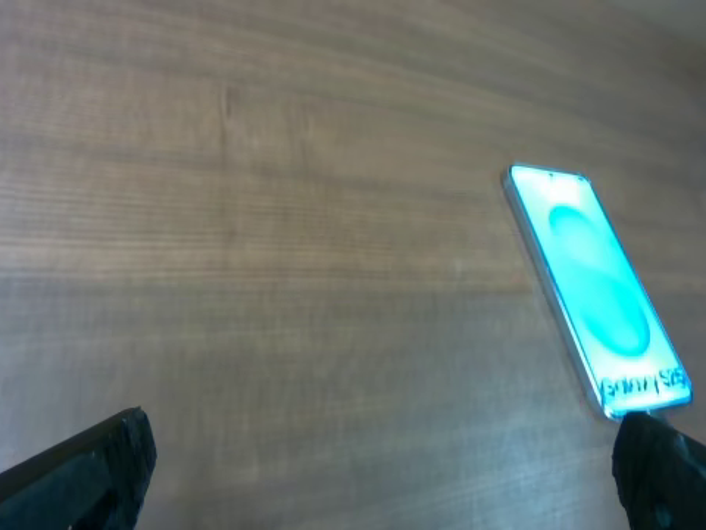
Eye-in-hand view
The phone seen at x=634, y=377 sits 23.3 centimeters from the camera.
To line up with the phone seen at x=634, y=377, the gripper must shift right.
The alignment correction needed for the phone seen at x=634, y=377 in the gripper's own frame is 12.0 centimeters right and 7.9 centimeters down.
